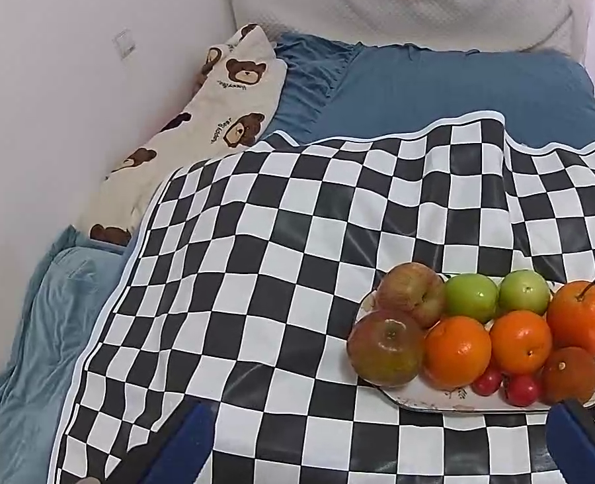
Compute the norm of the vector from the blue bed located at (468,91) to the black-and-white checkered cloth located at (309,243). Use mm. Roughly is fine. 1088 mm
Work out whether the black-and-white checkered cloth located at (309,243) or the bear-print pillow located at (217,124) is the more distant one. the bear-print pillow
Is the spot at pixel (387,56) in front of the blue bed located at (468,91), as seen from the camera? nope
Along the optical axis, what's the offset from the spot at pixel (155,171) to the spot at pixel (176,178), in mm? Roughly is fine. -531 mm
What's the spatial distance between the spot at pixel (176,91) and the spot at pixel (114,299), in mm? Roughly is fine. 1128 mm
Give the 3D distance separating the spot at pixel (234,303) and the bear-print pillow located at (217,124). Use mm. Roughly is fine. 1036 mm
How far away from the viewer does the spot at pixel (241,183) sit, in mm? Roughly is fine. 476 mm
